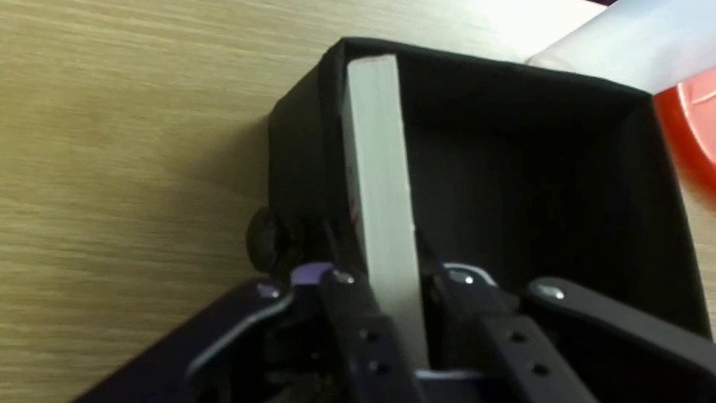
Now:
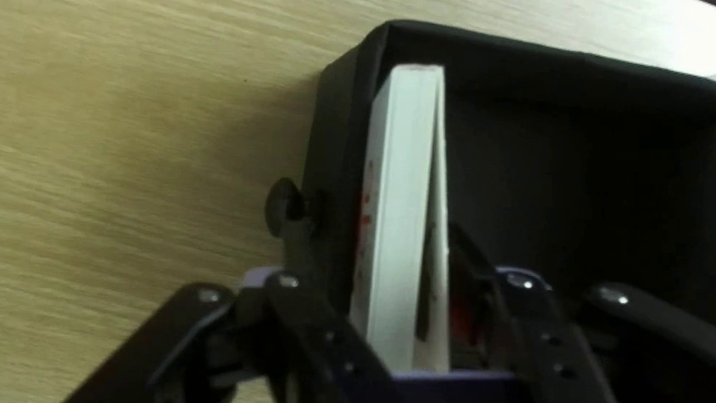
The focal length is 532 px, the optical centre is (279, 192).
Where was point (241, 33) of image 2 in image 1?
[162, 43]
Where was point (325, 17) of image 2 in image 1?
[240, 22]
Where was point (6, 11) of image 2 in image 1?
out of view
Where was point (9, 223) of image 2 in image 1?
out of view
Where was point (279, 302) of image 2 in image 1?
on the gripper
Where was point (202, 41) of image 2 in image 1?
[124, 52]
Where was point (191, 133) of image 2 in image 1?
[129, 143]
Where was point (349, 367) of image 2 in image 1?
on the gripper
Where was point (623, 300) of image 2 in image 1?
on the gripper
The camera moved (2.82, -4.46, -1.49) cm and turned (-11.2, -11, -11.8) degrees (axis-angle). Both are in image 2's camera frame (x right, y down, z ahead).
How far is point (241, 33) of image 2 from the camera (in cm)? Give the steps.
Match in image 1: (162, 43)
Lens distortion: small
With the camera's turn undone = (162, 43) rotated by (11.2, 11, 11.8) degrees = (306, -85)
Disparity in y = -85 - 33 = -118 px
Pixels from centre = -85 - 192 = -277 px
Depth = (focal length * move down - pixels from centre * move ahead) / disparity = (532 * (-4.46) - (-277) * (-1.49)) / (-118) = (-2372.72 - 412.73) / (-118) = -2785.45 / (-118) = 23.6 cm
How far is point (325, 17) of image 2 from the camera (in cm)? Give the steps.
Match in image 1: (240, 22)
Lens distortion: small
With the camera's turn undone = (240, 22) rotated by (11.2, 11, 11.8) degrees = (394, -98)
Disparity in y = -98 - 17 = -115 px
Pixels from centre = -98 - 192 = -290 px
Depth = (focal length * move down - pixels from centre * move ahead) / disparity = (532 * (-4.46) - (-290) * (-1.49)) / (-115) = (-2372.72 - 432.1) / (-115) = -2804.82 / (-115) = 24.4 cm
